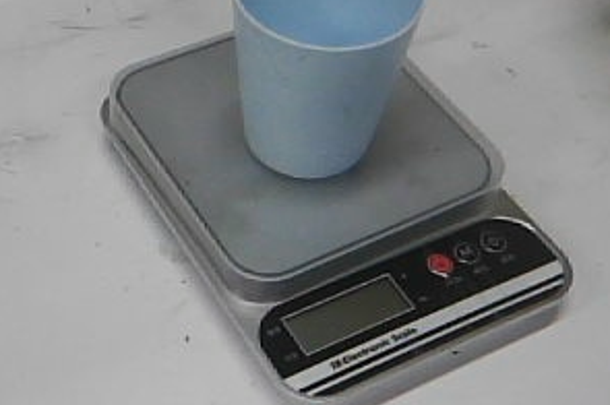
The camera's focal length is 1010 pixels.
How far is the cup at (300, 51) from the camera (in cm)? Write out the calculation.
Real size ≈ 6.6 cm
Endpoints: (236, 51), (406, 51)
Size in pixels = 406 − 236 = 170 px
Depth = focal length × real size / size in pixels = 1010 × 6.6 / 170 = 39.2 cm
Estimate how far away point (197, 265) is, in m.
0.446
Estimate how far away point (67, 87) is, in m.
0.535
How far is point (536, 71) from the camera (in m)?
0.553
